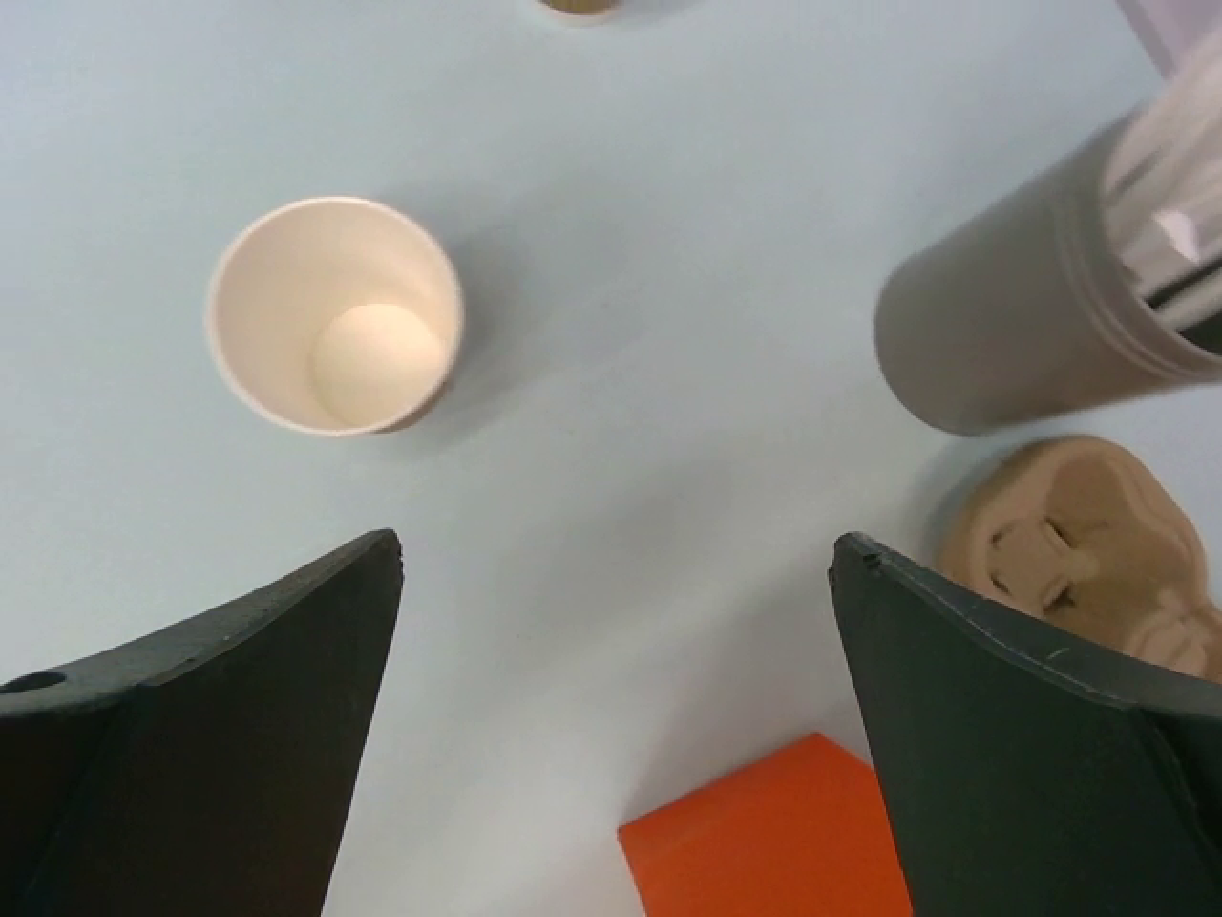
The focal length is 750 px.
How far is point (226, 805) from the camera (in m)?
0.085
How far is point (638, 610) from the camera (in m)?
0.360
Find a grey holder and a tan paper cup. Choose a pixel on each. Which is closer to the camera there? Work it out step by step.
Grey holder: pixel (1012, 323), depth ≈ 29.5 cm
Tan paper cup: pixel (333, 300), depth ≈ 33.4 cm
Depths: 29.5 < 33.4
Closer: grey holder
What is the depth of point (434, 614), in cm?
34.6
